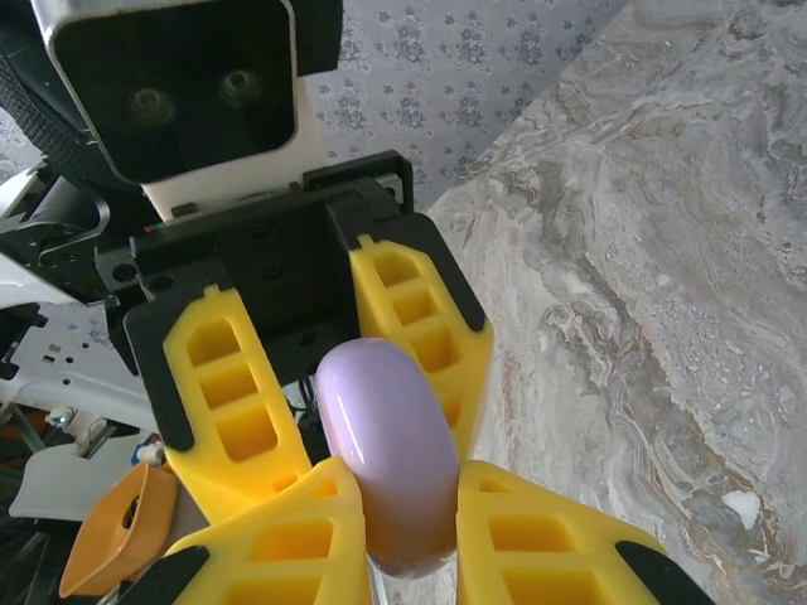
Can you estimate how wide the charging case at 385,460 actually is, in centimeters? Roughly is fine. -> 2 cm.
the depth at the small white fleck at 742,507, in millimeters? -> 297 mm.
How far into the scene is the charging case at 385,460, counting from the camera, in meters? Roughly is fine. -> 0.08 m.
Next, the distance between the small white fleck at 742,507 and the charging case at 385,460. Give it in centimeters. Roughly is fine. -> 32 cm.
